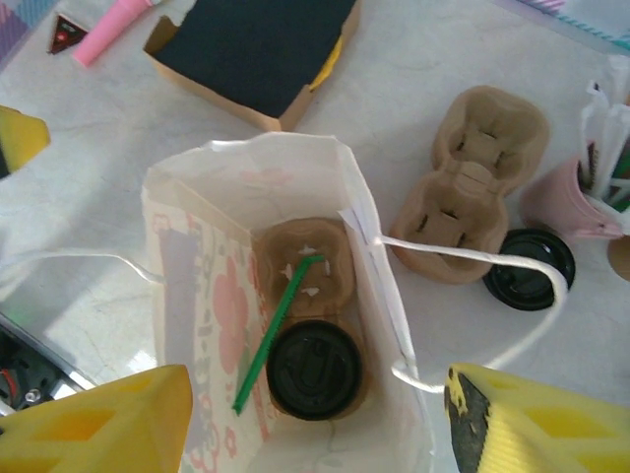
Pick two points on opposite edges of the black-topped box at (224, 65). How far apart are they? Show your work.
Physical size ≈ 22.7 cm
Opposite edges: (156, 65), (334, 65)
Apparent size = 334 − 156 = 178 px
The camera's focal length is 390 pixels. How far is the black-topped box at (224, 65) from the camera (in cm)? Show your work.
Depth = focal length × physical size / apparent size = 390 × 22.7 / 178 = 49.7 cm
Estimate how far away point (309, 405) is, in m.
0.346
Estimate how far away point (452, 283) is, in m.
0.395
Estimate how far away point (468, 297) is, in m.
0.459
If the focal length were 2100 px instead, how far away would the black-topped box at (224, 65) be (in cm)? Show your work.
Depth = focal length × physical size / apparent size = 2100 × 22.7 / 178 = 267.8 cm
